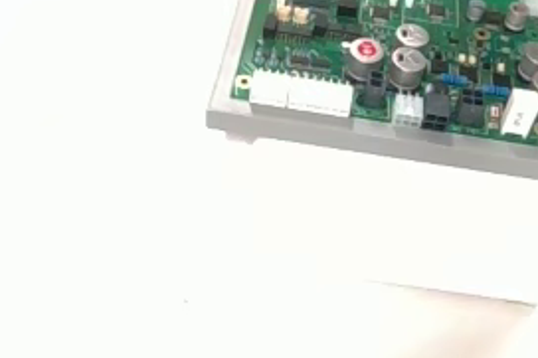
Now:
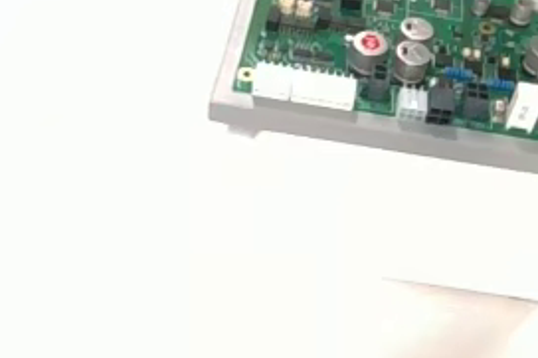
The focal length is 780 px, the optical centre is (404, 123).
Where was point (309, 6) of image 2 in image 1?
[306, 14]
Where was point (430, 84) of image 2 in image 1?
[425, 90]
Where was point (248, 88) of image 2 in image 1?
[245, 95]
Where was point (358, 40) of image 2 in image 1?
[355, 47]
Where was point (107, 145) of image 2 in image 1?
[106, 151]
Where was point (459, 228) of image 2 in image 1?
[456, 232]
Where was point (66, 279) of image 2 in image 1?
[66, 285]
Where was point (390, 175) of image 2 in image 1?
[387, 180]
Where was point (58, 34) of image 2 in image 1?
[57, 41]
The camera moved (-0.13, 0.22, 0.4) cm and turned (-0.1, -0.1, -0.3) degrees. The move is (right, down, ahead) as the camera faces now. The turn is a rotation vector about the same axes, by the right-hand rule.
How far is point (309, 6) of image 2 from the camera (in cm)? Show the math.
Match in image 1: (306, 14)
Lens distortion: small
Corrected for the turn = (306, 14) rotated by (0.1, 0.1, 0.3) degrees = (308, 12)
Disparity in y = 12 - 6 = 6 px, too small to triangulate
Depth ≈ 43.7 cm
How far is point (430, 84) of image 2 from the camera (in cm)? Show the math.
Match in image 1: (425, 90)
Lens distortion: small
Corrected for the turn = (425, 90) rotated by (0.1, 0.1, 0.3) degrees = (427, 89)
Disparity in y = 89 - 84 = 5 px, too small to triangulate
Depth ≈ 41.5 cm
